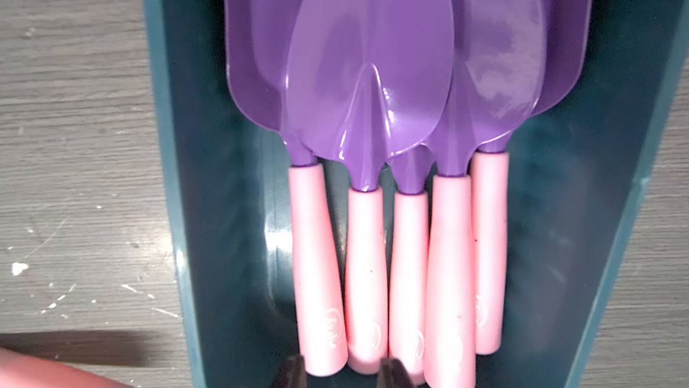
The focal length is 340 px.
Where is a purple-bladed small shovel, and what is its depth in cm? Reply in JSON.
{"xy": [371, 39], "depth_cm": 12.9}
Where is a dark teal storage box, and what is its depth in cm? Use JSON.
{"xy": [583, 151], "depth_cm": 14.5}
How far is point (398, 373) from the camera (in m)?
0.09
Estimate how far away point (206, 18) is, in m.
0.12
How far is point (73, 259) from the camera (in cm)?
20.5
